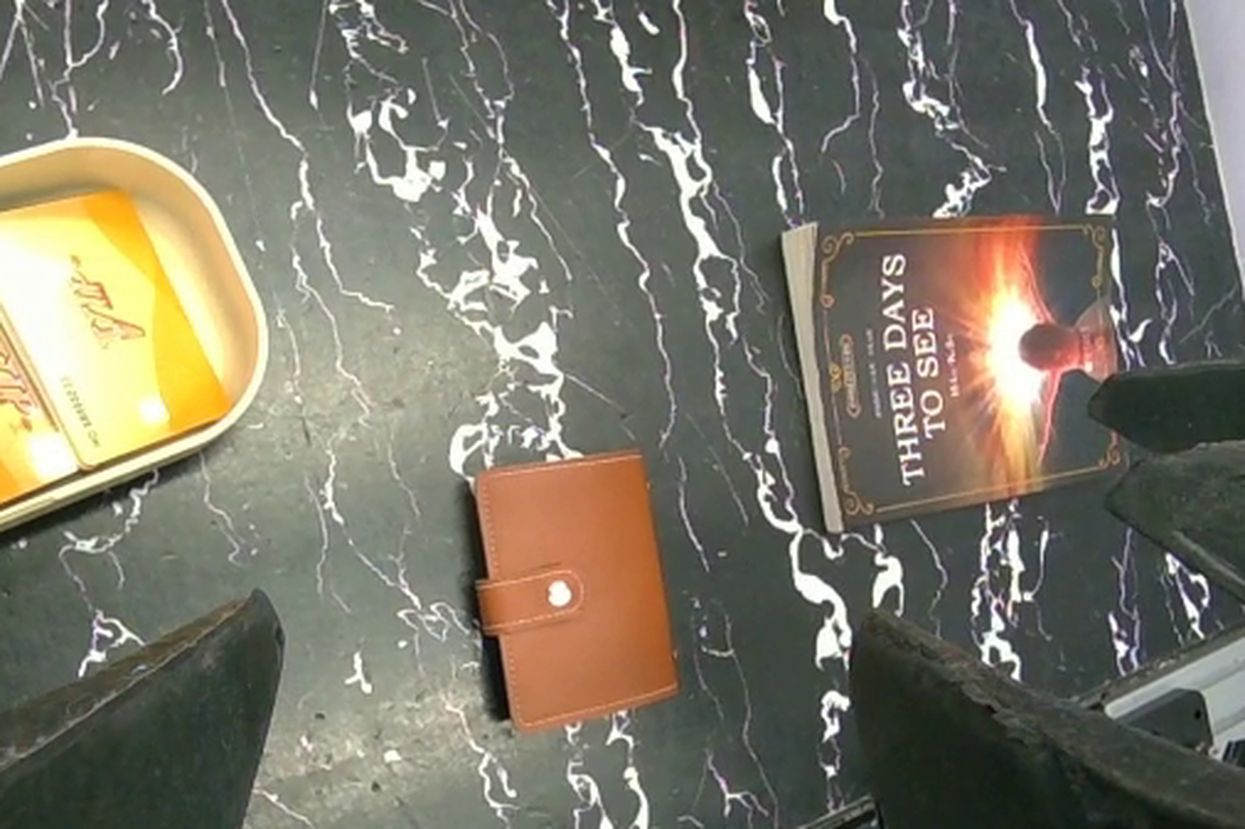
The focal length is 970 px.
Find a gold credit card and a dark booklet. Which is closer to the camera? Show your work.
Gold credit card: at (77, 281), depth ≈ 31.7 cm
Dark booklet: at (958, 340), depth ≈ 48.7 cm
Depths: 31.7 < 48.7
Closer to the camera: gold credit card
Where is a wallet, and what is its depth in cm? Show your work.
Location: (574, 611)
Opposite edges: (551, 463), (589, 716)
Apparent size = √((589 − 551)² + (716 − 463)²) = 256 px
Physical size ≈ 10.2 cm
Distance from the camera = focal length × physical size / apparent size = 970 × 10.2 / 256 = 38.6 cm
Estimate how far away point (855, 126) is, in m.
0.482
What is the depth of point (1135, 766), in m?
0.086
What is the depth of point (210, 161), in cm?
35.4
